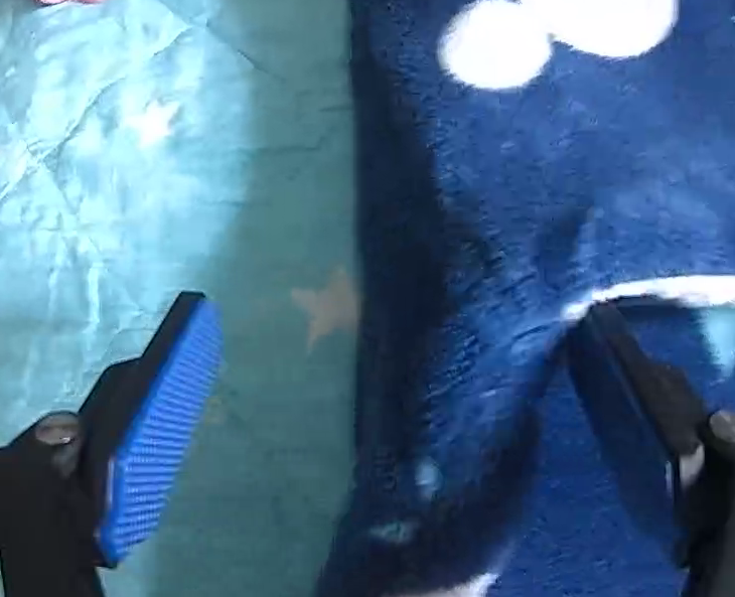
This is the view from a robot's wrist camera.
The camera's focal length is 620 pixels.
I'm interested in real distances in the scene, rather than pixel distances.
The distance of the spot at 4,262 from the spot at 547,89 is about 20.4 cm.
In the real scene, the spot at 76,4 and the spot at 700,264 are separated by 31.7 cm, point to point.
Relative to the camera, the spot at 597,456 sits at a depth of 13.3 cm.
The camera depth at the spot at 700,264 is 12.1 cm.
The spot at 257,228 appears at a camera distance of 19.0 cm.
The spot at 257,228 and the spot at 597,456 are 11.9 cm apart.
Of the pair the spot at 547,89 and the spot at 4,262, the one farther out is the spot at 4,262.
